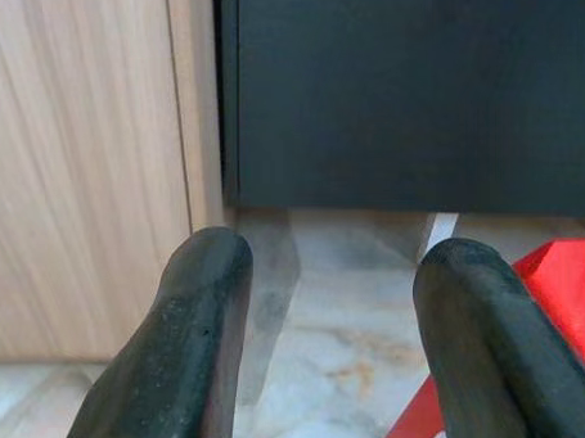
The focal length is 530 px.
Depth estimate for the spot at pixel x=34, y=312, please. Use centimetres. Just the number. -> 62.2
Depth estimate for the spot at pixel x=284, y=72, please. Use centimetres. Just the number. -> 61.2
Depth estimate for the spot at pixel x=85, y=249, please. Use centimetres. Just the number. -> 55.7
Depth estimate for the spot at pixel x=84, y=141, please. Use centimetres. Just the number. -> 47.2
Depth estimate for the spot at pixel x=256, y=62, please. Use centimetres. Just the number. -> 60.2
